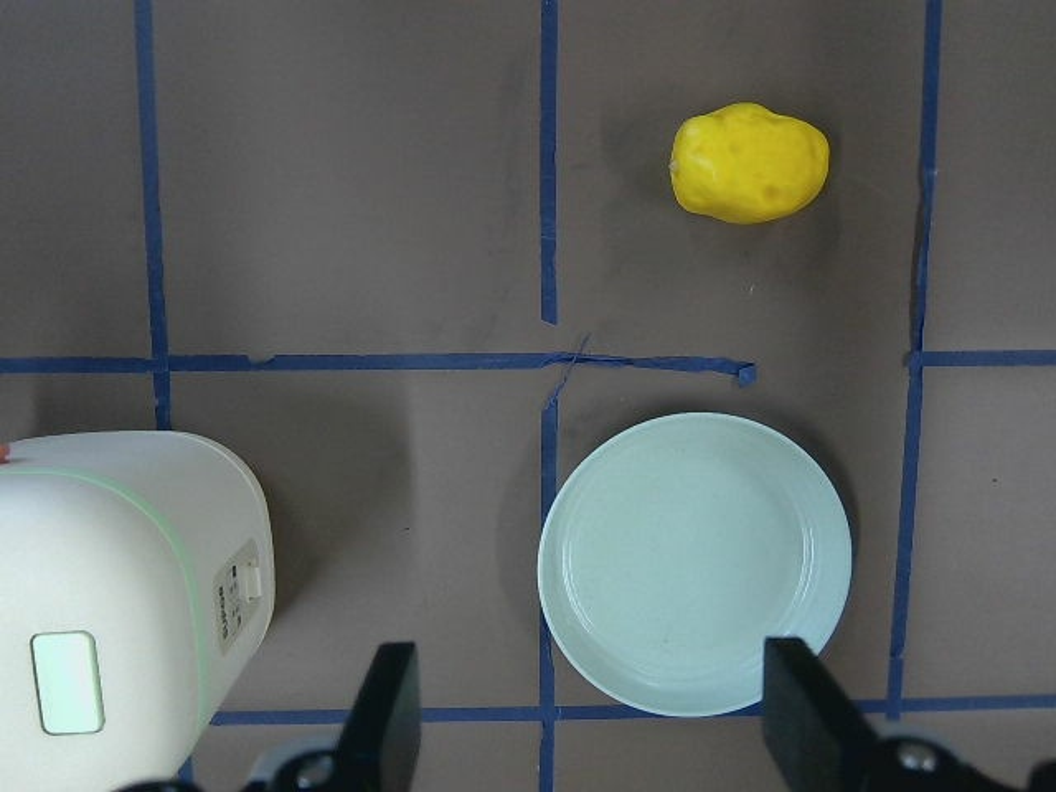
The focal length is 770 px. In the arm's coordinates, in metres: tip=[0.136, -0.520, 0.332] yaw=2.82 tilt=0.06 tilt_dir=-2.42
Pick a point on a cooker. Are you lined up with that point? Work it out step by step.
Cooker: pixel (147, 563)
Spot straight below the gripper: (536, 452)
Offset right in the image ≈ -0.172 m
Offset up in the image ≈ -0.021 m
Image right, in the arm's axes = (cos(yaw), sin(yaw)) = (cos(2.82), sin(2.82)) = (-0.949, 0.316)
Image up, in the arm's axes = (-sin(yaw), cos(yaw)) = (-0.316, -0.949)
Move = offset right × image right + offset up × image up = -0.172 × (-0.949, 0.316) + (-0.021) × (-0.316, -0.949) = (0.170, -0.034) m
Goal = tip + move = (0.136, -0.520) + (0.170, -0.034) = (0.306, -0.554) m
Length of the move = √(0.170² + (-0.034)²) = 0.173 m
Lined up (within 0.02 m)? 0.173 ≥ 0.02, so no
